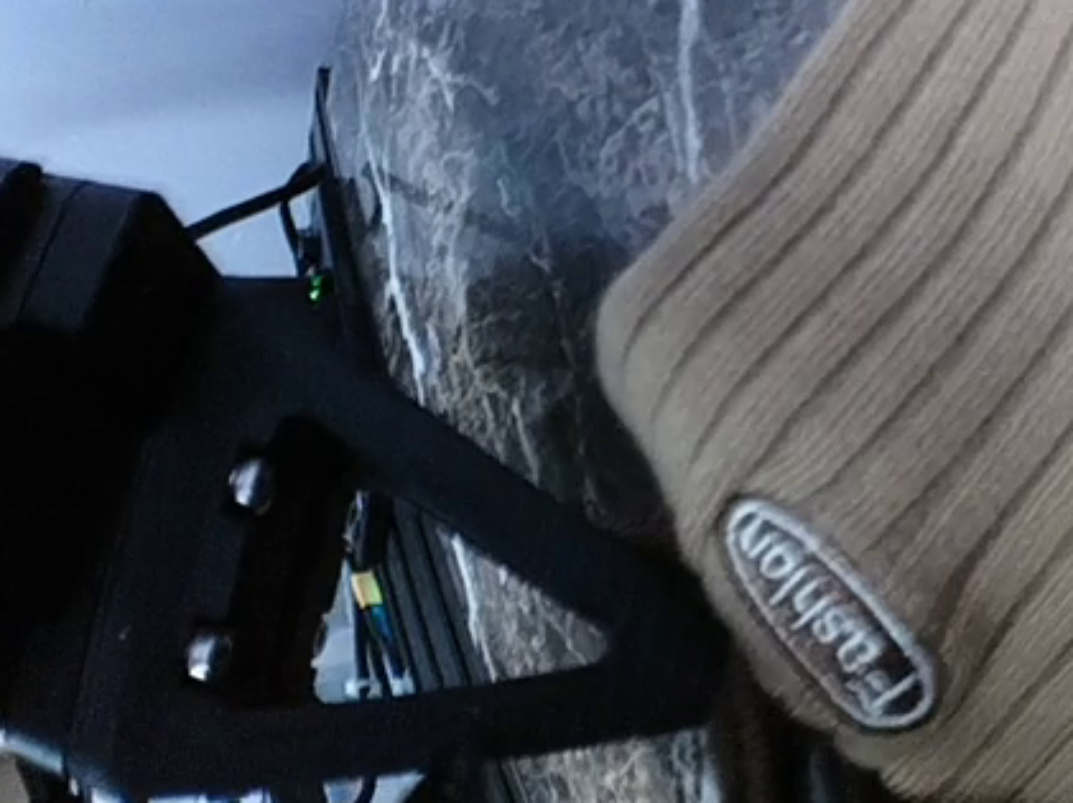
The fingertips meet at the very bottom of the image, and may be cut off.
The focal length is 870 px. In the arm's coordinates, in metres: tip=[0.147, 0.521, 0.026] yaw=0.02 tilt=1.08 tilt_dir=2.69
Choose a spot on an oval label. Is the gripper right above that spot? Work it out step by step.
Oval label: pixel (839, 630)
Spot straight below the gripper: (656, 782)
Offset right in the image ≈ 0.017 m
Offset up in the image ≈ 0.023 m
Image right, in the arm's axes = (cos(yaw), sin(yaw)) = (cos(0.02), sin(0.02)) = (1.000, 0.020)
Image up, in the arm's axes = (-sin(yaw), cos(yaw)) = (-0.020, 1.000)
Move = offset right × image right + offset up × image up = 0.017 × (1.000, 0.020) + 0.023 × (-0.020, 1.000) = (0.017, 0.023) m
Goal = tip + move = (0.147, 0.521) + (0.017, 0.023) = (0.164, 0.544) m
Length of the move = √(0.017² + 0.023²) = 0.029 m
Lined up (within 0.02 m)? 0.029 ≥ 0.02, so no
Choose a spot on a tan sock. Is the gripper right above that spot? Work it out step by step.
Tan sock: pixel (1053, 381)
Spot straight below the gripper: (656, 782)
Offset right in the image ≈ 0.037 m
Offset up in the image ≈ 0.049 m
Image right, in the arm's axes = (cos(yaw), sin(yaw)) = (cos(0.02), sin(0.02)) = (1.000, 0.020)
Image up, in the arm's axes = (-sin(yaw), cos(yaw)) = (-0.020, 1.000)
Move = offset right × image right + offset up × image up = 0.037 × (1.000, 0.020) + 0.049 × (-0.020, 1.000) = (0.036, 0.050) m
Goal = tip + move = (0.147, 0.521) + (0.036, 0.050) = (0.183, 0.571) m
Length of the move = √(0.036² + 0.050²) = 0.062 m
Lined up (within 0.02 m)? 0.062 ≥ 0.02, so no
